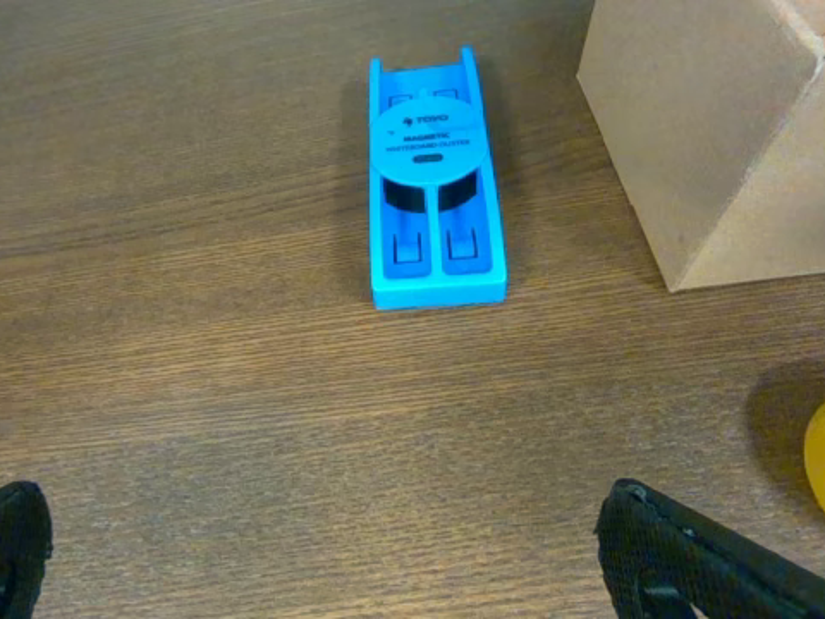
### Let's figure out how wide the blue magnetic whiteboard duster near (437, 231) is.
51 mm

